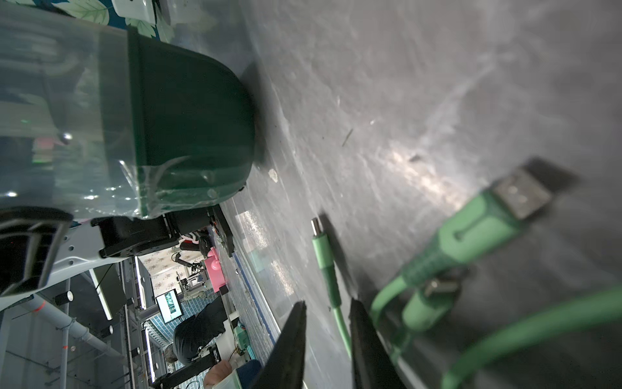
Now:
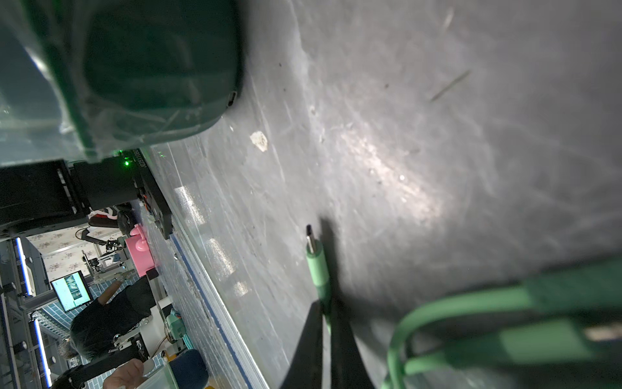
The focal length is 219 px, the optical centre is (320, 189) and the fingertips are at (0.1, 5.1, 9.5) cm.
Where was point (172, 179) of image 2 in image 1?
[231, 207]
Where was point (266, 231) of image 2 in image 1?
[286, 242]
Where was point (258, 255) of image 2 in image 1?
[284, 263]
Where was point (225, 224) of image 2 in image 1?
[264, 240]
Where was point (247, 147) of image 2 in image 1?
[267, 180]
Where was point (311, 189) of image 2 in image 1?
[303, 207]
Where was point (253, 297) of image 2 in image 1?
[287, 300]
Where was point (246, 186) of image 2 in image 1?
[271, 208]
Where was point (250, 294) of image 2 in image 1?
[284, 298]
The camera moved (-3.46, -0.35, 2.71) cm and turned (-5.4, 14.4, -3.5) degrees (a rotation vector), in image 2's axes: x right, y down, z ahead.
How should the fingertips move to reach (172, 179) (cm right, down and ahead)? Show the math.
Match in image 1: (231, 207)
Lens distortion: small
Corrected for the turn = (231, 207) rotated by (5.4, -14.4, 3.5) degrees = (158, 179)
Parallax in x = 158 - 172 = -14 px
Pixels from centre = 158 - 320 = -162 px
Depth = (focal length * move right - pixels from centre * move ahead) / parallax = (219 * (-3.46) - (-162) * 2.71) / (-14) = (-757.74 - (-439.02)) / (-14) = -318.72 / (-14) = 22.8 cm
Right of the camera ≈ -15.6 cm
Down from the camera ≈ -1.0 cm
Offset = (right, down, depth) - fingertips = (-15.6, -1.0, 22.8) - (0.1, 5.1, 9.5) = (-15.7, -6.1, 13.3) cm
Between the fingers? no
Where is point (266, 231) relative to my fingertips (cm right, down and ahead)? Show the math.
Match in image 1: (286, 242)
Lens distortion: small
Corrected for the turn = (286, 242) rotated by (5.4, -14.4, 3.5) degrees = (224, 220)
Parallax in x = 224 - 266 = -42 px
Pixels from centre = 224 - 320 = -96 px
Depth = (focal length * move right - pixels from centre * move ahead) / parallax = (219 * (-3.46) - (-96) * 2.71) / (-42) = (-757.74 - (-260.16)) / (-42) = -497.58 / (-42) = 11.8 cm
Right of the camera ≈ -2.9 cm
Down from the camera ≈ 2.1 cm
Offset = (right, down, depth) - fingertips = (-2.9, 2.1, 11.8) - (0.1, 5.1, 9.5) = (-3.0, -3.0, 2.3) cm
Between the fingers? no
